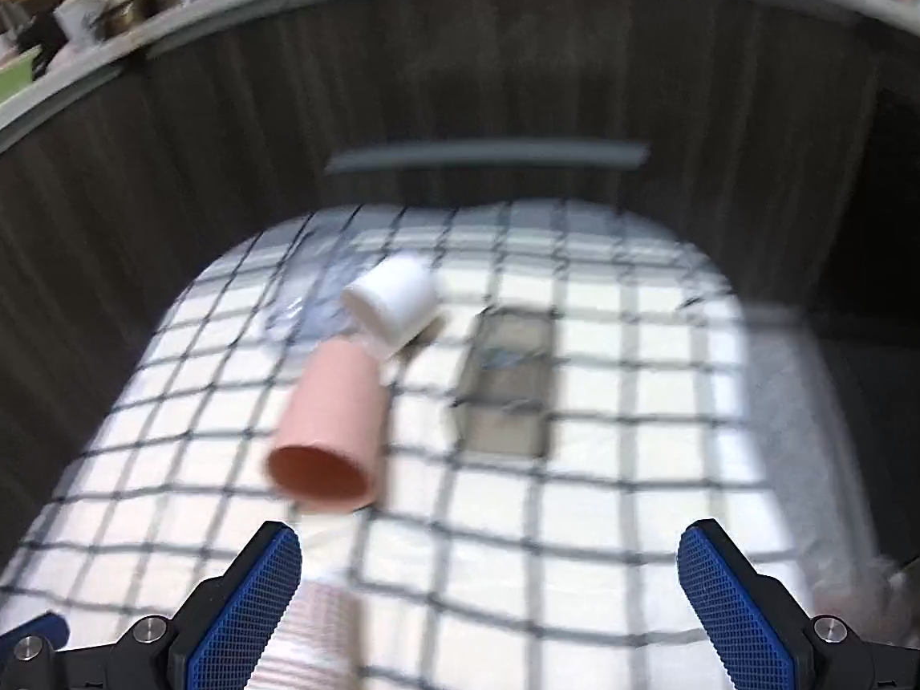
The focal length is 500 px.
The longest side of the pink cup at (331, 425) is approximately 11.4 centimetres.
